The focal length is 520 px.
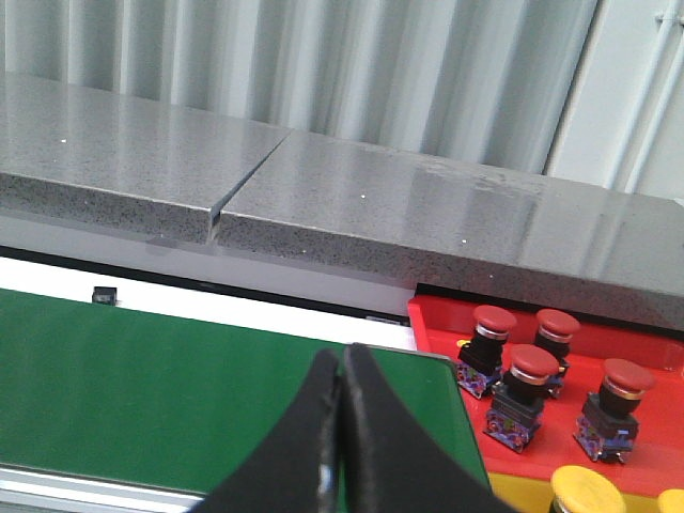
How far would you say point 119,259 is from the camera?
568 millimetres

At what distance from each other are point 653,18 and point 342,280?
867mm

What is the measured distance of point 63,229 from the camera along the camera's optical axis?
0.551m

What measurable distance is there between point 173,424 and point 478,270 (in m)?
0.353

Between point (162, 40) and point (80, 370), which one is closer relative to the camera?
point (80, 370)

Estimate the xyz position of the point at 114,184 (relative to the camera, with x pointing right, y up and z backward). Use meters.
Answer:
(-0.232, 0.062, -0.550)

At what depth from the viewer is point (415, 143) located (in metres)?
1.116

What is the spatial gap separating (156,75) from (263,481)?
3.928 feet

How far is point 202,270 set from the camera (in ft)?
1.873

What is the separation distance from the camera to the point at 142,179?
586 mm

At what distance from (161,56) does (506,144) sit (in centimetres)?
75.4

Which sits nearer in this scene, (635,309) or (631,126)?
(635,309)

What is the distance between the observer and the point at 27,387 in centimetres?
28.8

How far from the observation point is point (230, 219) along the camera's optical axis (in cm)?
53.4

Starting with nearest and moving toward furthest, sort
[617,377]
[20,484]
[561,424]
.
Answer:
[20,484]
[617,377]
[561,424]

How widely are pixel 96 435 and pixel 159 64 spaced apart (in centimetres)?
101.6

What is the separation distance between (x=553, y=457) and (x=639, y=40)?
0.917 m

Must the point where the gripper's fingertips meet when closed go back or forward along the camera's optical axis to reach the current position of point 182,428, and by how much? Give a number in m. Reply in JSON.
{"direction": "forward", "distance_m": 0.164}

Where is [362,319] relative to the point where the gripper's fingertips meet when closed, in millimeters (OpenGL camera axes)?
(24, -50, -458)

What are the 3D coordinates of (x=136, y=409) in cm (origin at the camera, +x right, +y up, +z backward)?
(-11.0, -9.0, -28.7)

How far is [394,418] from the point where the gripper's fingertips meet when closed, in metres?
0.035

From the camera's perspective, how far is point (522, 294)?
0.547 metres

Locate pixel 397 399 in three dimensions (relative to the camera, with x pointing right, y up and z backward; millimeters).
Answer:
(10, -26, -89)

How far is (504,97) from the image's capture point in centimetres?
108.2

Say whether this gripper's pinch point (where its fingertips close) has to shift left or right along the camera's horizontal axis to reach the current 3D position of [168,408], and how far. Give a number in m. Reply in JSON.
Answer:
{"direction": "left", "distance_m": 0.097}

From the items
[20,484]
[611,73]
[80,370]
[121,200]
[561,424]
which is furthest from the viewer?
[611,73]
